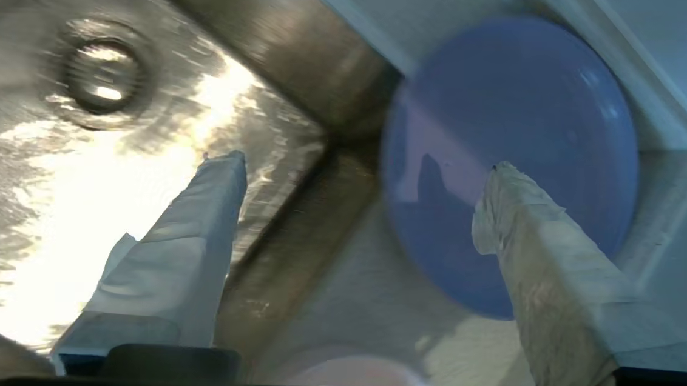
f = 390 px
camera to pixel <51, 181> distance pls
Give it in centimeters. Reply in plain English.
The z-distance from the camera to pixel <51, 181> is 40.7 centimeters.
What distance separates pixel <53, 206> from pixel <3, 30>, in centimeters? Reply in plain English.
The actual distance between pixel <53, 206> and pixel <3, 30> is close to 19.0 centimeters.
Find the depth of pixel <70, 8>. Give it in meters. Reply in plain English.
Relative to the camera, pixel <70, 8> sits at a depth of 0.407 meters.
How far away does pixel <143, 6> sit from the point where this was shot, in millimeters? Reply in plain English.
The camera sees pixel <143, 6> at a depth of 427 millimeters.
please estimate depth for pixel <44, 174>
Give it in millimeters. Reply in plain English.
From where the picture was taken, pixel <44, 174> is about 405 millimeters away.
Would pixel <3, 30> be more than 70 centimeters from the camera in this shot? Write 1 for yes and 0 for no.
0
